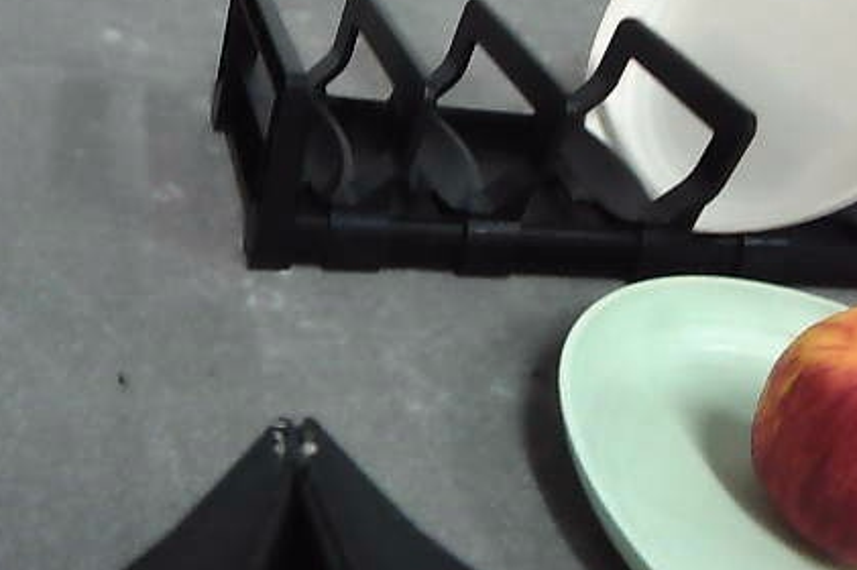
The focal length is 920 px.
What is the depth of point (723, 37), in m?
0.438
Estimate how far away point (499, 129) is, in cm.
45.2
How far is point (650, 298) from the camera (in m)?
0.342
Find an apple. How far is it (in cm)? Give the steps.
Location: (841, 420)
Opposite edges: (840, 312), (840, 562)
Apparent span = 562 - 312 = 250 px
Real span ≈ 7.2 cm
Depth = focal length × real span / apparent span = 920 × 7.2 / 250 = 26.5 cm
